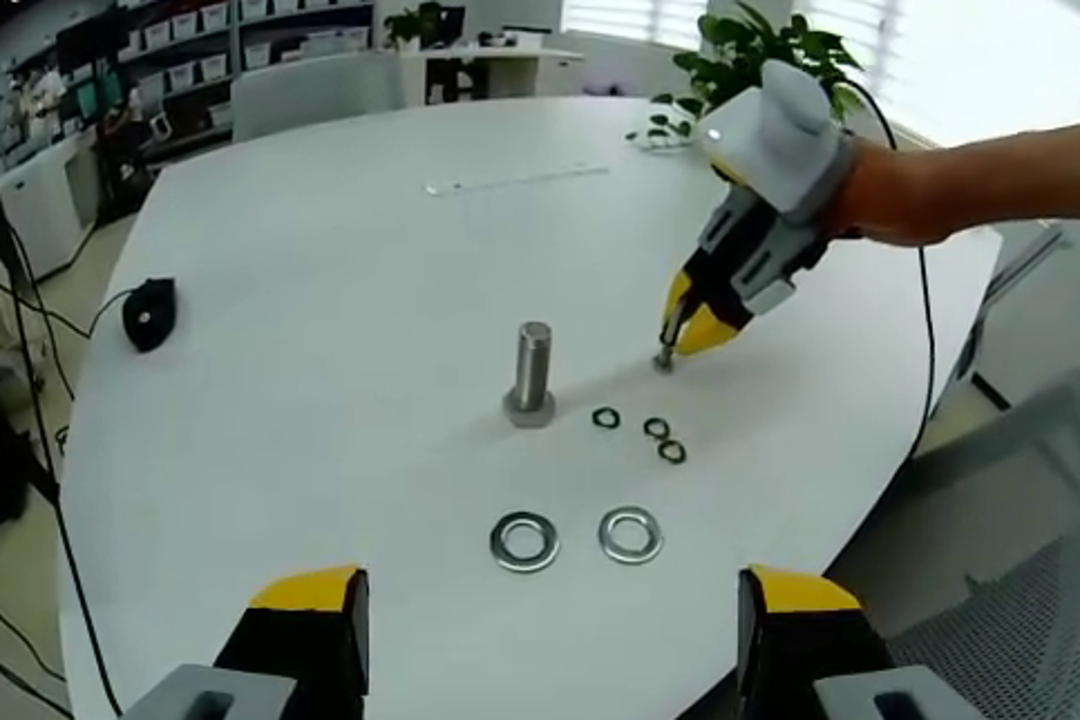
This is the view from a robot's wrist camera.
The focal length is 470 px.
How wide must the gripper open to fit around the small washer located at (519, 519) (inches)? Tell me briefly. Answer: The physical width of the small washer located at (519, 519) comes out to 1.4 in.
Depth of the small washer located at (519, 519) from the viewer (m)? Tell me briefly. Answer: The small washer located at (519, 519) lies at roughly 0.251 m from the camera.
